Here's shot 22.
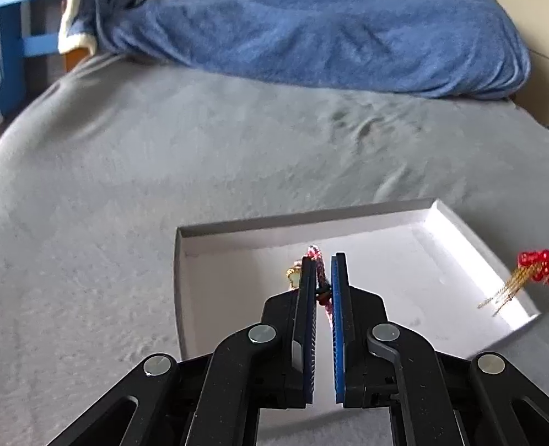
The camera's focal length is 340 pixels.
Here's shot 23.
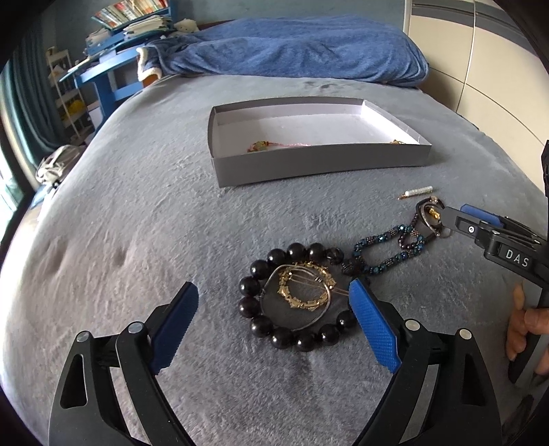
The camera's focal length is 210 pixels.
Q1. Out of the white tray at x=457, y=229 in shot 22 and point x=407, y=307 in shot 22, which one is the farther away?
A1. the white tray at x=457, y=229 in shot 22

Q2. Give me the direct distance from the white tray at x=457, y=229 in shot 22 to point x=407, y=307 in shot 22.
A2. approximately 0.117 m

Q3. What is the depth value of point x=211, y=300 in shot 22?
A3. approximately 0.287 m

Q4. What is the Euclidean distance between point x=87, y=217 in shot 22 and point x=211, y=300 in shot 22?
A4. approximately 0.182 m

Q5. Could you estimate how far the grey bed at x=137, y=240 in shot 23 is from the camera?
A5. approximately 0.169 m

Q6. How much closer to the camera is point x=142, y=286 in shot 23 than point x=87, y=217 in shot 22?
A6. 0.207 m

